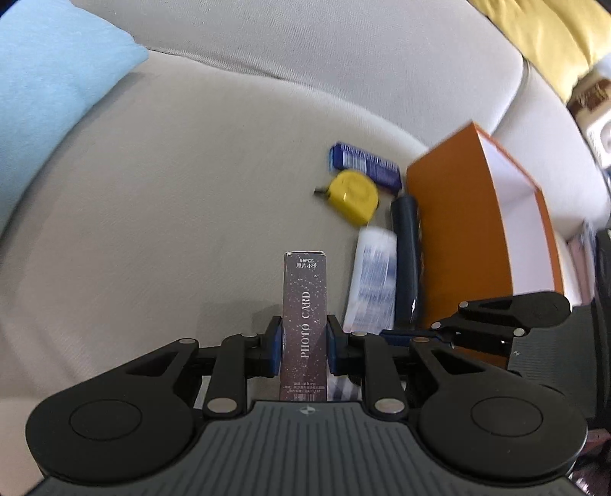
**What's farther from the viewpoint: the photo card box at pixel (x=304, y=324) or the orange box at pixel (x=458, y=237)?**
The orange box, it's more distant.

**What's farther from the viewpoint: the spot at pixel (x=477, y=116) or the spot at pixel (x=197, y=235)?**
The spot at pixel (x=477, y=116), it's more distant.

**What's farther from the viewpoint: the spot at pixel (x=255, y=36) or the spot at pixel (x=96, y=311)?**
The spot at pixel (x=255, y=36), it's more distant.

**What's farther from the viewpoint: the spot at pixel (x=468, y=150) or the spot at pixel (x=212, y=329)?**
The spot at pixel (x=468, y=150), it's more distant.

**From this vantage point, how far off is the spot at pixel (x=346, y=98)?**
Maybe 16.0 inches.

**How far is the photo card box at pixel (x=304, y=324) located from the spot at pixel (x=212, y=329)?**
I'd say 3.7 inches.

